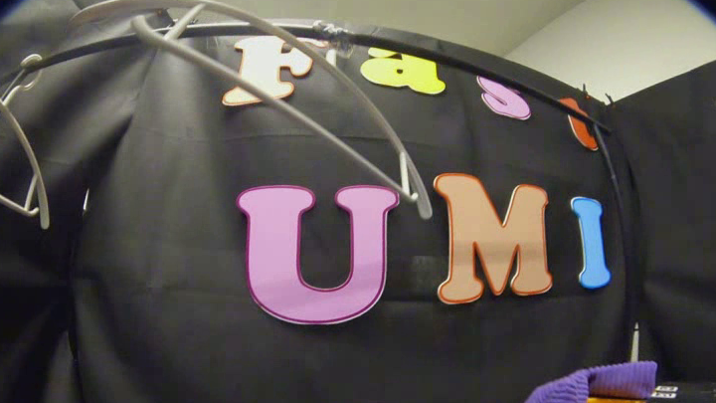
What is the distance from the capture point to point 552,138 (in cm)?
79.4

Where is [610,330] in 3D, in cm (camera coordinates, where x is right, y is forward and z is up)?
(66.7, 56.8, -32.7)

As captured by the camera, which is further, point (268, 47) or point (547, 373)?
point (268, 47)

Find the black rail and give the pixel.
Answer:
(492,71)

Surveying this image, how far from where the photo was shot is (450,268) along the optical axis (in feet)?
1.834

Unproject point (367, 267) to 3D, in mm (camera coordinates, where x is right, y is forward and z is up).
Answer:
(17, 541, -129)

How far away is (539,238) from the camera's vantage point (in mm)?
625

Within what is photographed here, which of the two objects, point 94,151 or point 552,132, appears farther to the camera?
point 552,132

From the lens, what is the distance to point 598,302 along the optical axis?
23.40 inches

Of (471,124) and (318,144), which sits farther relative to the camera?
(471,124)

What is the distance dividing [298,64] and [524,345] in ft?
2.878

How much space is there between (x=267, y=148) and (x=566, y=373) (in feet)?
2.831

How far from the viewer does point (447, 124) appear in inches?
27.80

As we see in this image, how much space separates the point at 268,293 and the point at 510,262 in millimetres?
478

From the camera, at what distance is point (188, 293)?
18.16 inches

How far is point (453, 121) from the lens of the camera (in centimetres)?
71.6

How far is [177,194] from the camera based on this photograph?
529 millimetres

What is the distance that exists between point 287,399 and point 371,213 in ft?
1.329
